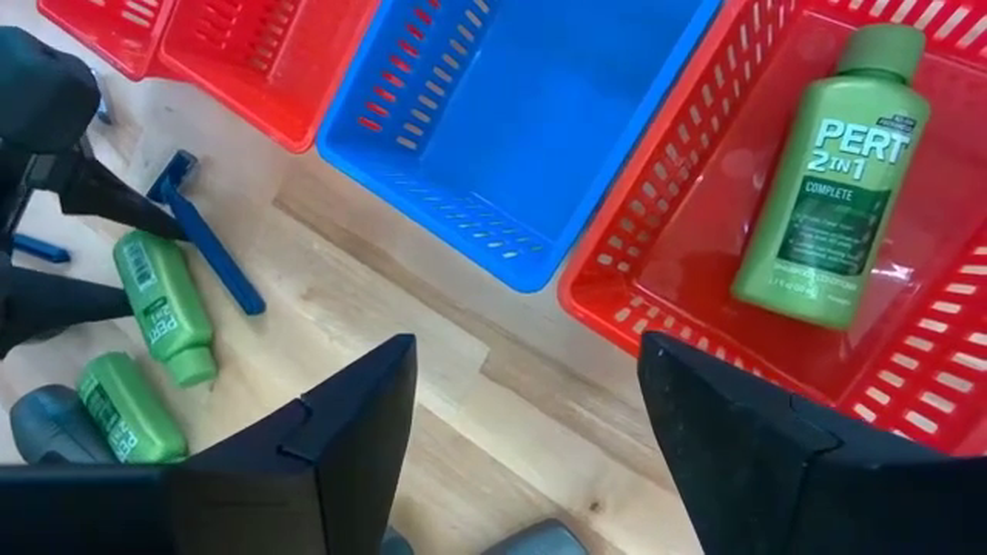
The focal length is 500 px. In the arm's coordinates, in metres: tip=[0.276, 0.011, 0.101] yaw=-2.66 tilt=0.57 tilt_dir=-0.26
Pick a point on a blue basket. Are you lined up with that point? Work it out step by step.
Blue basket: at (525, 125)
Spot straight below the gripper: (598, 337)
Offset right in the picture ≈ -0.045 m
Offset up in the picture ≈ 0.088 m
Picture right, in the arm's axes = (cos(yaw), sin(yaw)) = (cos(-2.66), sin(-2.66)) = (-0.886, -0.463)
Picture up, in the arm's axes = (-sin(yaw), cos(yaw)) = (0.463, -0.886)
Move = offset right * picture right + offset up * picture up = -0.045 * (-0.886, -0.463) + 0.088 * (0.463, -0.886) = (0.081, -0.057) m
New position = tip + move = (0.276, 0.011) + (0.081, -0.057) = (0.357, -0.046) m
Length of the move = sqrt(0.081^2 + (-0.057)^2) = 0.099 m
Lined up (within 0.02 m)? 0.099 >= 0.02, so no
